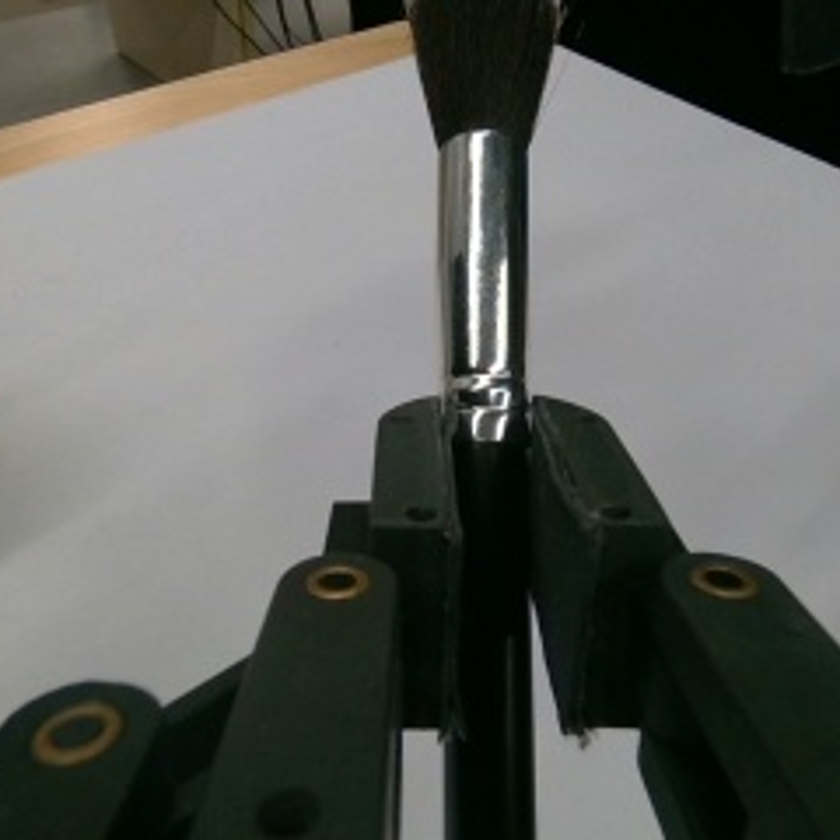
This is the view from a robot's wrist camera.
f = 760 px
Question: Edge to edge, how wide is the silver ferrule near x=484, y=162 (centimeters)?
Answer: The silver ferrule near x=484, y=162: about 1.0 cm.

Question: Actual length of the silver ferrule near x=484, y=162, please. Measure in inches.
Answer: That's around 1.5 in.

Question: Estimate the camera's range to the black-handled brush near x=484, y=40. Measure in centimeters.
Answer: Depth: 9.4 cm.

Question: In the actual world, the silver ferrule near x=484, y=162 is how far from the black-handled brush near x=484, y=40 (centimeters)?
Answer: It's about 1.6 cm.

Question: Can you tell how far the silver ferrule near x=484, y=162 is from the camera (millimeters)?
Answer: Depth: 93 mm.

